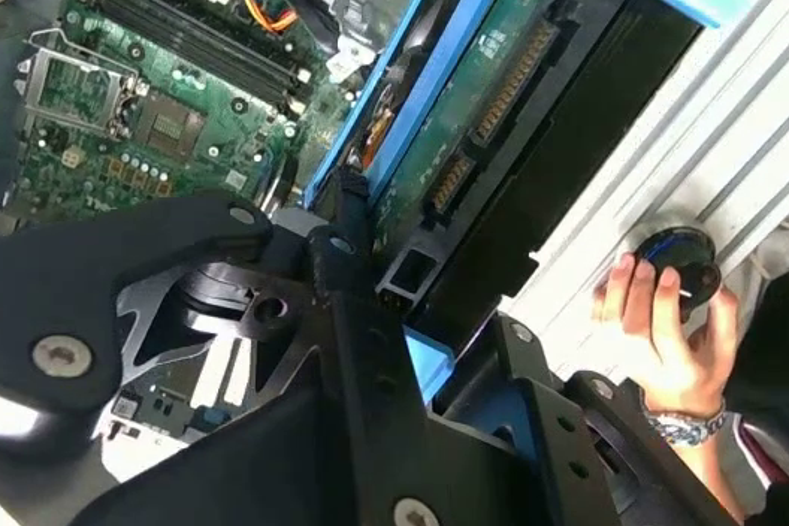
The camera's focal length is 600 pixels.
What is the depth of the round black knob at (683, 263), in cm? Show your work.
Physical size ≈ 6.0 cm
Edges: (659, 230), (709, 297)
Apparent size = √((709 − 659)² + (297 − 230)²) = 84 px
Distance = focal length × physical size ÷ apparent size = 600 × 6.0 ÷ 84 = 42.9 cm
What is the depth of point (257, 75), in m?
0.390
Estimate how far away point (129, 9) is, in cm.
37.3
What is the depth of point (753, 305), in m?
0.713
